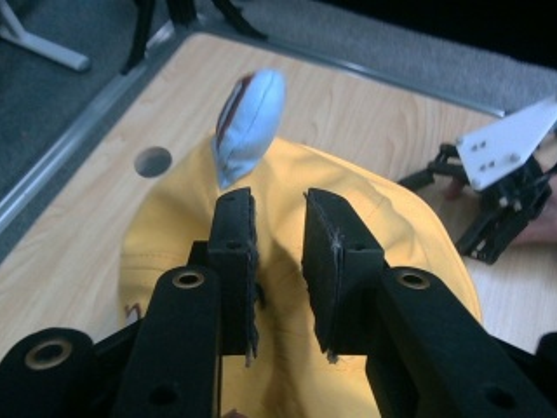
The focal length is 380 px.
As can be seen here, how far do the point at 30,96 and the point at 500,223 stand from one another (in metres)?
1.581

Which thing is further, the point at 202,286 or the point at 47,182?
the point at 47,182

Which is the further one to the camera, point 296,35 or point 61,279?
point 296,35

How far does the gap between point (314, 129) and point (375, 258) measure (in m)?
0.452

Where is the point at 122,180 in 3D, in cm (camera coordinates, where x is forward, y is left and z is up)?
(47.3, 20.2, 3.7)

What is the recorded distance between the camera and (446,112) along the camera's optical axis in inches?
20.97

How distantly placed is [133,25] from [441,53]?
1.243m

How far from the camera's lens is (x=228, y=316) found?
81 mm

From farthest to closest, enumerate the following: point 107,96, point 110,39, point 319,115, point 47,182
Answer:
1. point 110,39
2. point 107,96
3. point 47,182
4. point 319,115

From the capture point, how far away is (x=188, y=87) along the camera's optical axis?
55.1 centimetres

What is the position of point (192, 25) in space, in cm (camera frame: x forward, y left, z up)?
(152.3, 35.6, 75.6)

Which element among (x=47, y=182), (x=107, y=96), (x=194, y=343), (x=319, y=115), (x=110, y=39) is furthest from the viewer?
(x=110, y=39)

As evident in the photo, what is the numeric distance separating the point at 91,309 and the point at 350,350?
0.385m

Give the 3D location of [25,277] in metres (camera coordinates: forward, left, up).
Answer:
(0.407, 0.291, -0.079)

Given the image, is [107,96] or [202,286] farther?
[107,96]

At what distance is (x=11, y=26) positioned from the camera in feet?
4.644

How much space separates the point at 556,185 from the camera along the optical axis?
38.6 cm

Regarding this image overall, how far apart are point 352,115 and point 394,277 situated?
18.84 inches

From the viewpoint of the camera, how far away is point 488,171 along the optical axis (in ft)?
1.088

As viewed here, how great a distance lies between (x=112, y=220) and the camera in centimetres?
44.5

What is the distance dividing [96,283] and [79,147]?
3.319ft

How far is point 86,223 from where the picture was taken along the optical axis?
17.41 inches

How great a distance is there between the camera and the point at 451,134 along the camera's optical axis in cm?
51.4
